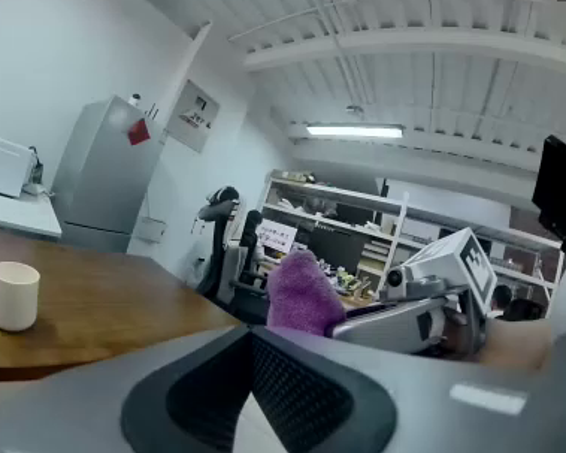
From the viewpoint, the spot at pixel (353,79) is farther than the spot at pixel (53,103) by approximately 3.5 feet.
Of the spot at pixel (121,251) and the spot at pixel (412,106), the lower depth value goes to the spot at pixel (121,251).
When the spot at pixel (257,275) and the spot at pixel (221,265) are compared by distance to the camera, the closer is the spot at pixel (221,265).
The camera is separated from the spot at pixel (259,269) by 7.2 feet.
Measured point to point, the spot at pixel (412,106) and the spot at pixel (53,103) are 11.5 feet apart.
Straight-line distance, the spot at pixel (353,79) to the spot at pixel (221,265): 7.2 feet.
